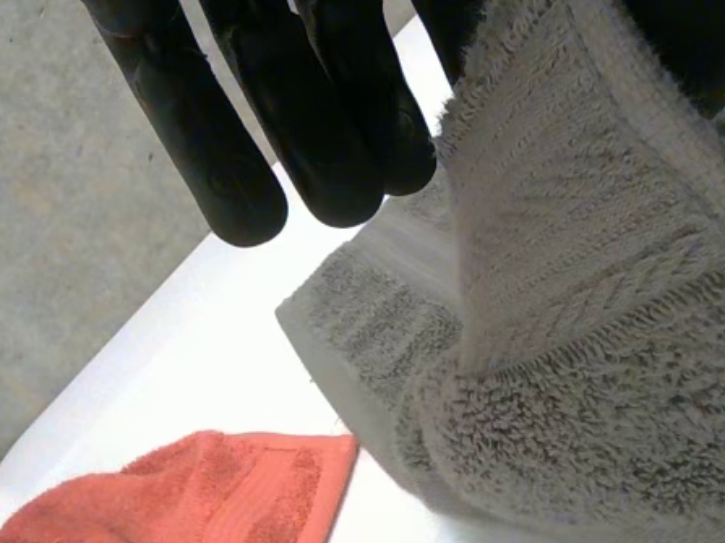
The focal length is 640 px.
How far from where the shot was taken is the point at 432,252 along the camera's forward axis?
13.45 inches

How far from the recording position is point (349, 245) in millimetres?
403

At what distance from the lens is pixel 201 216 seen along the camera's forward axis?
0.714 metres

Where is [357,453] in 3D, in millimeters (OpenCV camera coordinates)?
(-2, 79, 284)

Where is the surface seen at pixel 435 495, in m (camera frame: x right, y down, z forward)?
(0.027, 0.082, 0.238)

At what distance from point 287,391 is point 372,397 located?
3.03 inches

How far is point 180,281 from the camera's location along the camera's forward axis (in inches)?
26.24

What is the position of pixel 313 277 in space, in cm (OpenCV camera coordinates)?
(-3.0, 0.4, 41.0)

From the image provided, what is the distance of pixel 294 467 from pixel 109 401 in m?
0.332

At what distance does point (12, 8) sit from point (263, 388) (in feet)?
1.522

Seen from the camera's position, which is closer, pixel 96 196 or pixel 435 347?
pixel 435 347

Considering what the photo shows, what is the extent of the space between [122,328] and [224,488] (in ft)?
1.433

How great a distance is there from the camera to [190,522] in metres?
0.320

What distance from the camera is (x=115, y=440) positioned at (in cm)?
49.8

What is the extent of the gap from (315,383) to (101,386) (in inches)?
13.87

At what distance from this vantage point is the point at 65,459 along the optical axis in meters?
0.552

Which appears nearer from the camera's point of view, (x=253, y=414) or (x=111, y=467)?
(x=253, y=414)

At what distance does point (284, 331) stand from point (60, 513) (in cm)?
15.4

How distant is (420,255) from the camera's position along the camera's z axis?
1.136ft

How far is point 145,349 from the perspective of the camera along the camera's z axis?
0.598m

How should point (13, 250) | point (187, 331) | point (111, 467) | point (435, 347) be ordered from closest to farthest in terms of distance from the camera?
point (435, 347) → point (111, 467) → point (187, 331) → point (13, 250)

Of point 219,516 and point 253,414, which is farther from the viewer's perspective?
point 253,414

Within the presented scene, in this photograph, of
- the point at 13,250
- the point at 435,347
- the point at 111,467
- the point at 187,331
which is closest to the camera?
the point at 435,347
